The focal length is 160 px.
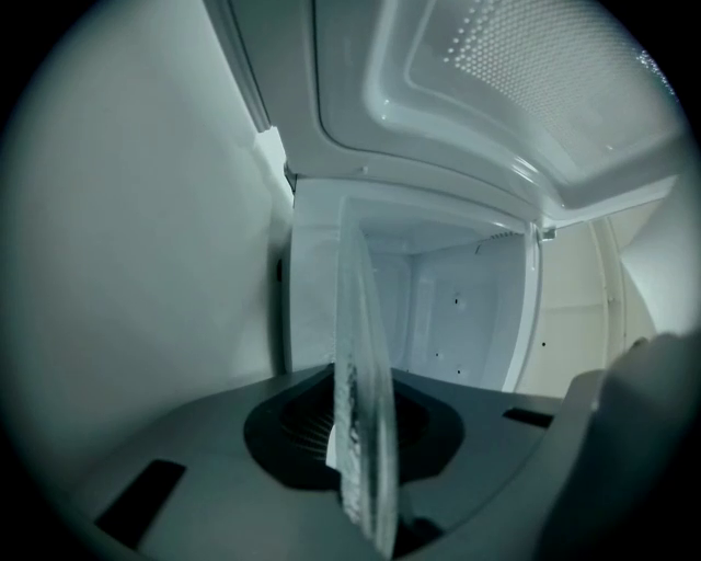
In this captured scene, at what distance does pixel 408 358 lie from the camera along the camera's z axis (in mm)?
353

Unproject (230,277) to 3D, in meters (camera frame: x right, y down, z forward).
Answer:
(-0.059, -0.002, 0.069)

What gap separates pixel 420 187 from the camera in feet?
0.297

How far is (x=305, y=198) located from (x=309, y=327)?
77 mm

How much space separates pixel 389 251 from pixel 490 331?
23.7cm

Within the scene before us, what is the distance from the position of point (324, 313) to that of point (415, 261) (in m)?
0.307

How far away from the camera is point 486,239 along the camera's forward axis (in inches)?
6.25

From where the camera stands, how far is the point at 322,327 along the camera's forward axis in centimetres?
9.4

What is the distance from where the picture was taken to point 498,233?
0.135 m

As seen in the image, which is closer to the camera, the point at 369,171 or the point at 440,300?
the point at 369,171

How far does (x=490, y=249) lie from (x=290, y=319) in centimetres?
21.7

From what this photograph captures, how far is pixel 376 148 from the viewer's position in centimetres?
6.1

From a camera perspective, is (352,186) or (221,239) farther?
(352,186)

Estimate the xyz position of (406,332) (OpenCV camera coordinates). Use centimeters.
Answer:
(12.9, 12.0, 36.8)

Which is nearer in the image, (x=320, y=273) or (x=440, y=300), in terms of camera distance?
(x=320, y=273)

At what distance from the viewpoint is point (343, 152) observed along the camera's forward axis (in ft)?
0.213

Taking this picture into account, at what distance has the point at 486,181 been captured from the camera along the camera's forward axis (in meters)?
0.070
